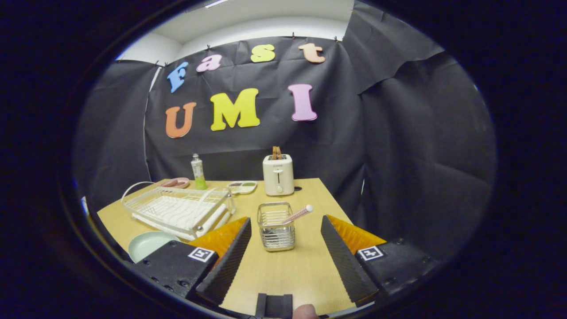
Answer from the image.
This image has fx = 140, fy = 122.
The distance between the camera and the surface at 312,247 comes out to 0.255 m.
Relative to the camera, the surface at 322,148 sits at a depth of 0.848 m.
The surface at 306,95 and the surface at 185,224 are 0.928 m apart.
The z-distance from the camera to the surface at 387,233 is 0.571 m.
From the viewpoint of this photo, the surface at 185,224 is 0.282 m away.
